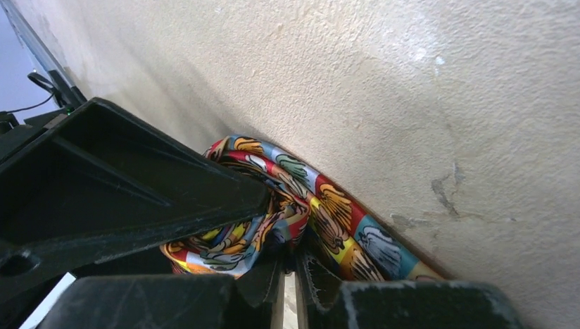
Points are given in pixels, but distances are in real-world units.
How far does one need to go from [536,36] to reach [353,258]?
8.1 centimetres

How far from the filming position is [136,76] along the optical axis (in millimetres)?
224

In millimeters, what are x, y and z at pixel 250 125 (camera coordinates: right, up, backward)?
(-18, 17, -139)

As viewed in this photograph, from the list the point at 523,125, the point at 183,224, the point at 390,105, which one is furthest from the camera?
the point at 183,224

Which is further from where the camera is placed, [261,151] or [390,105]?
[261,151]

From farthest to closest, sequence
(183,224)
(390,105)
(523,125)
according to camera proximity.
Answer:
1. (183,224)
2. (390,105)
3. (523,125)

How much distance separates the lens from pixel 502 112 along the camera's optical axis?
2.47 inches

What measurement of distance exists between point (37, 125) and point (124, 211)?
5.7 cm

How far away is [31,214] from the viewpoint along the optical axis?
0.11 meters

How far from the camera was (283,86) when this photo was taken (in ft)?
0.36

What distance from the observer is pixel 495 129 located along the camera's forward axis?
0.213ft

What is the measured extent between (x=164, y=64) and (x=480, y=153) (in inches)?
6.65

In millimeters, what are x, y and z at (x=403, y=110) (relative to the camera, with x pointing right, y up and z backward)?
(30, 14, -79)

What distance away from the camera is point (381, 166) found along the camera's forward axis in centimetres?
9.3

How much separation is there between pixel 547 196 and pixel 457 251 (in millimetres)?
30

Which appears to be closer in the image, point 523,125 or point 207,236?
point 523,125

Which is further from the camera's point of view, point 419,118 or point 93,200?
point 93,200

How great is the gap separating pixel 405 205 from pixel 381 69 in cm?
4.2

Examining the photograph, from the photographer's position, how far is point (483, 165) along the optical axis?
7.0 centimetres

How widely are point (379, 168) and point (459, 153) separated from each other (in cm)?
2.5

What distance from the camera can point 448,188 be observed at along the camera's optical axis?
8.0 centimetres

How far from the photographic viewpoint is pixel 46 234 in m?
0.10

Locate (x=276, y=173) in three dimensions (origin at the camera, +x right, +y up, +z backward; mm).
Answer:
(-6, -4, -127)
